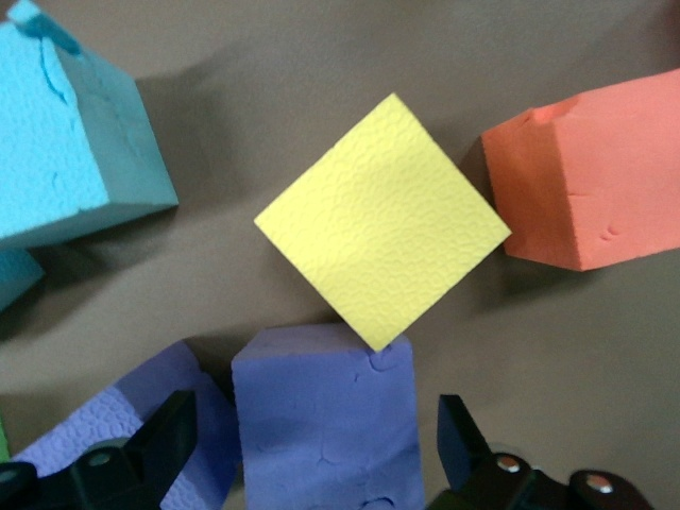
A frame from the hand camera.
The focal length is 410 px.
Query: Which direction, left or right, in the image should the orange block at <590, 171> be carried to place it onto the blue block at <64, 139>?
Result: left
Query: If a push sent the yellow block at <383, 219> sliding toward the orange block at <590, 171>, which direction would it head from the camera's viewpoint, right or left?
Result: right
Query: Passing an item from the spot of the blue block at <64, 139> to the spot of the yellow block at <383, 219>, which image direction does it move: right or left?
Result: right
